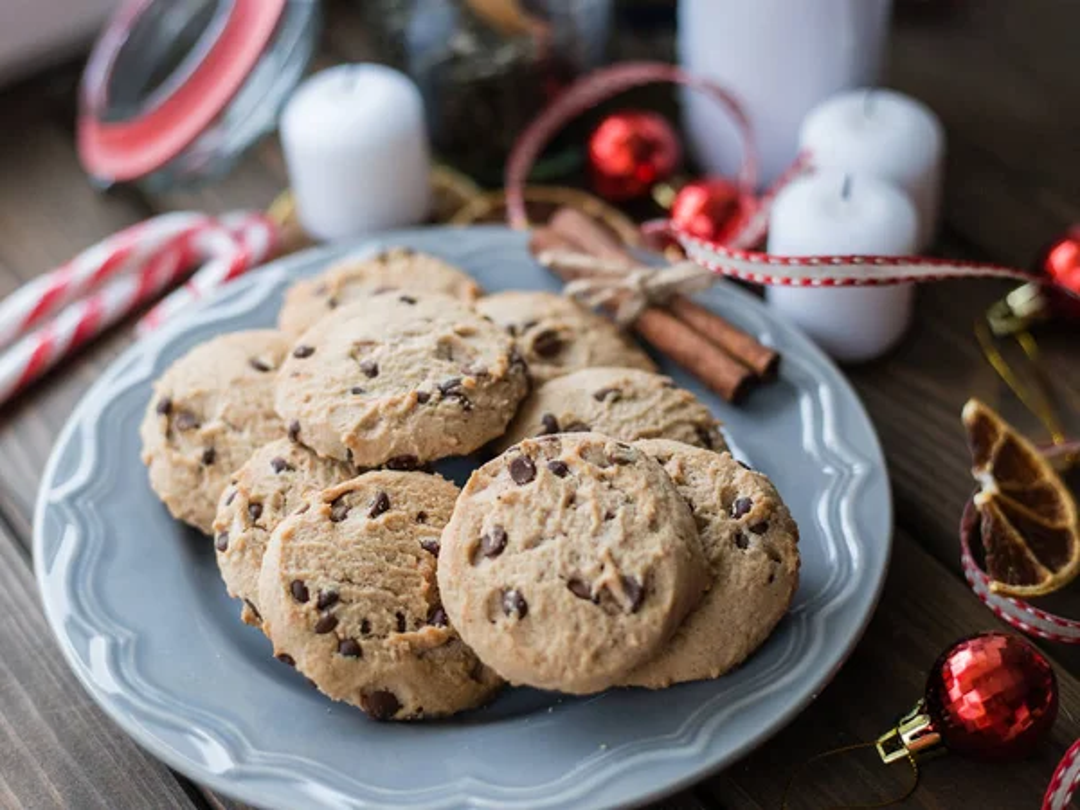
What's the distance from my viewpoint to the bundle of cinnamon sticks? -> about 544 millimeters
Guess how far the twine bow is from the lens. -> about 541 millimeters
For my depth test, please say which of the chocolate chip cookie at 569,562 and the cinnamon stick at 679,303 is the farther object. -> the cinnamon stick
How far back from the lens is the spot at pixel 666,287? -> about 543 millimeters
